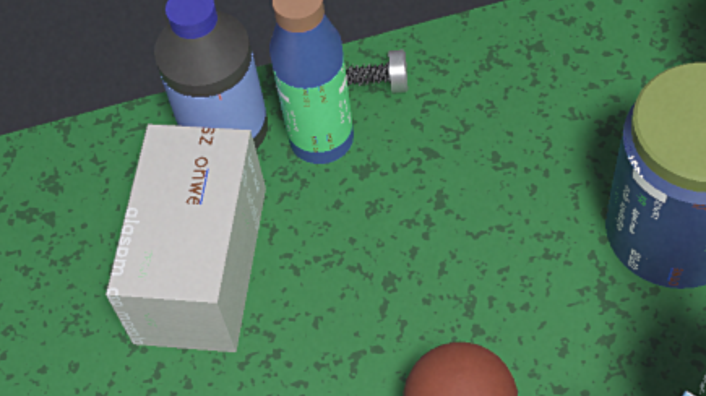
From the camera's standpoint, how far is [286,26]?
0.736 meters

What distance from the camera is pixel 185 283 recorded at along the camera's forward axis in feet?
2.377

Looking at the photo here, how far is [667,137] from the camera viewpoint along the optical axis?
0.685 m

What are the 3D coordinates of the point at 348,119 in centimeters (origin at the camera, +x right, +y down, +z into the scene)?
(-0.3, -5.3, 82.7)

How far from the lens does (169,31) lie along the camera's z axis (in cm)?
77.4

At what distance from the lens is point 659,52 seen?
874 millimetres

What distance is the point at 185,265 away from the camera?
731 mm

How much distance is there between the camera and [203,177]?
2.500 ft

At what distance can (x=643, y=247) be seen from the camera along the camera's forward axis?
0.748 m

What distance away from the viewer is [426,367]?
27.54 inches

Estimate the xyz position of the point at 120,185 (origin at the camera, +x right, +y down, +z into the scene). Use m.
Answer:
(-0.161, -0.008, 0.850)
